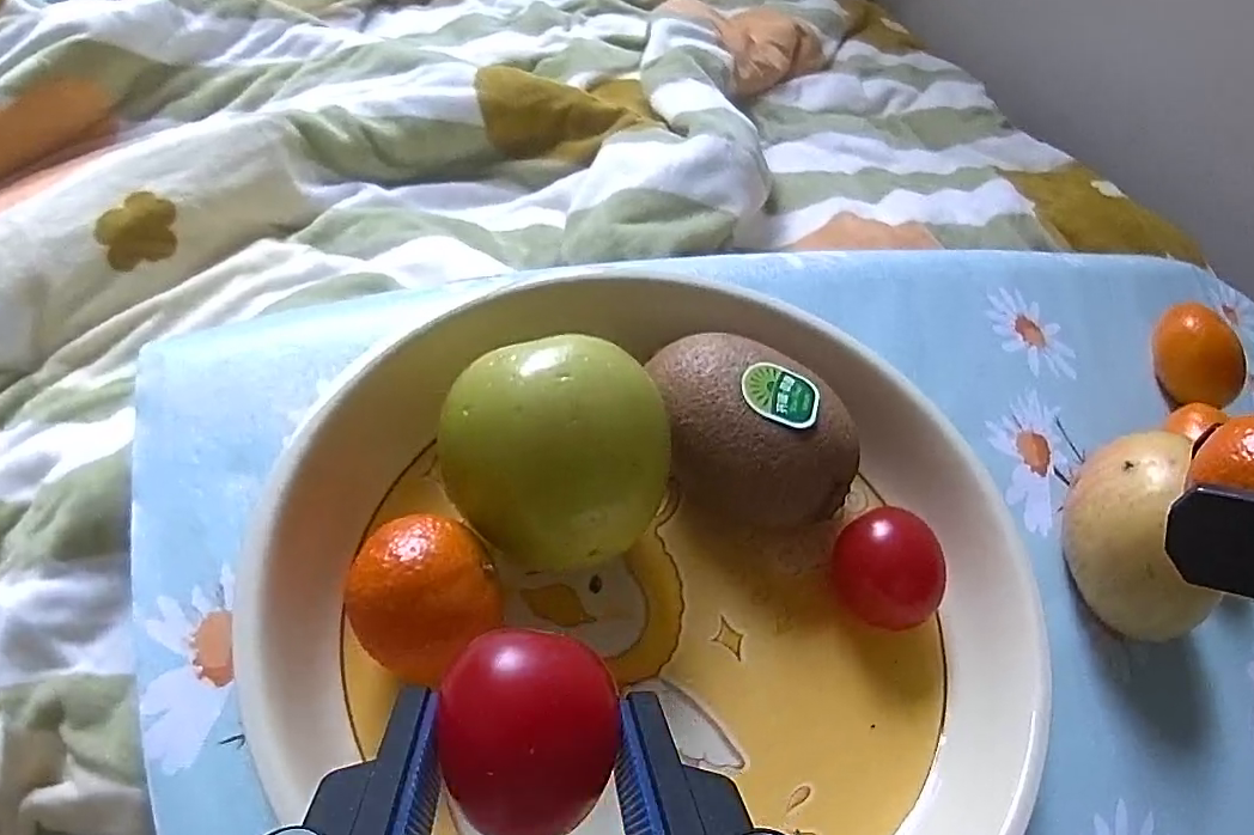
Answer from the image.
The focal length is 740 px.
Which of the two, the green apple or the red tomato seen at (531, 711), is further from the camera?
green apple

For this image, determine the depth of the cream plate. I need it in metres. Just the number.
0.179

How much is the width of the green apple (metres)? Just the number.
0.052

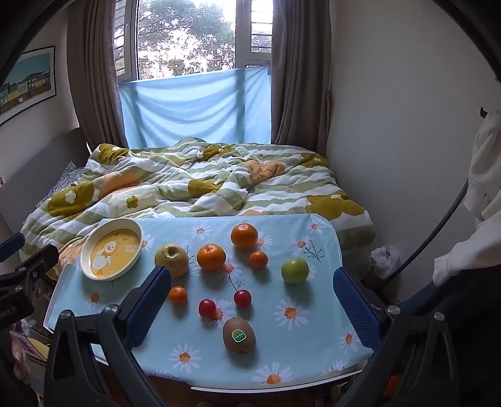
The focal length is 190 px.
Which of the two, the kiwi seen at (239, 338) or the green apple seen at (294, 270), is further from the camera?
green apple

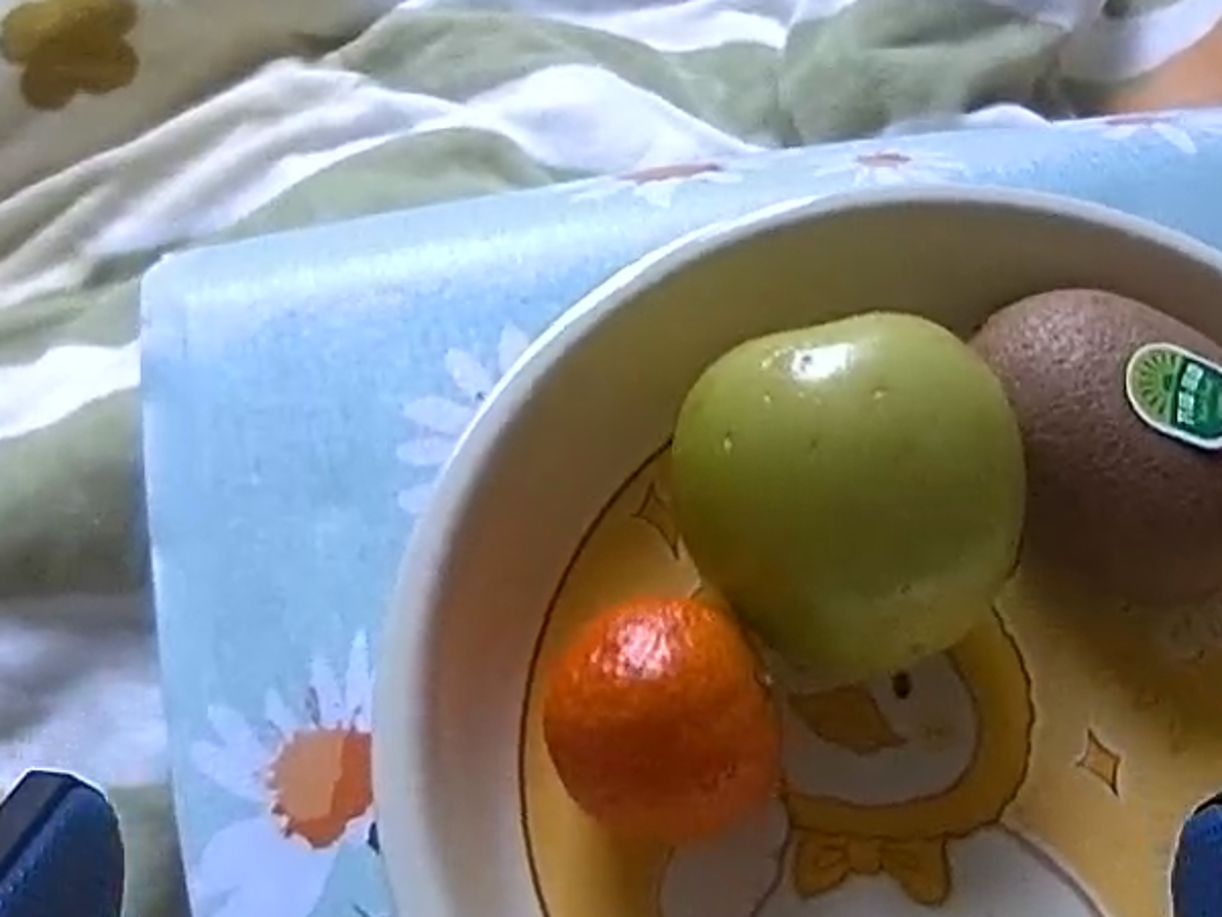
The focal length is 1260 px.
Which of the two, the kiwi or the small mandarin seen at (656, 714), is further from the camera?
kiwi

